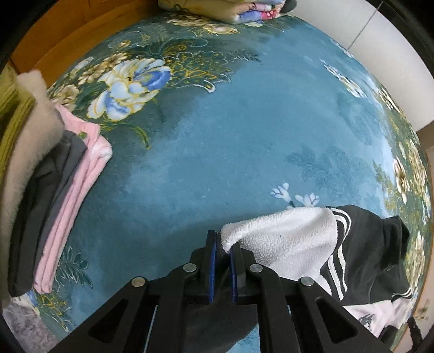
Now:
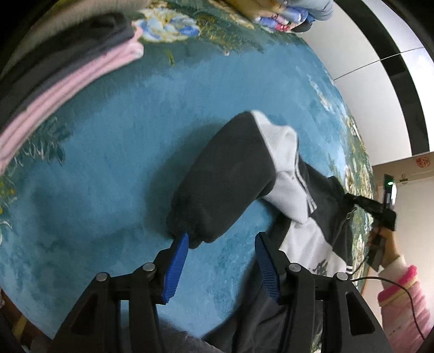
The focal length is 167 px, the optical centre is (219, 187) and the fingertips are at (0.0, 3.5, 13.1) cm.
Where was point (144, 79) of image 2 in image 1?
[124, 183]
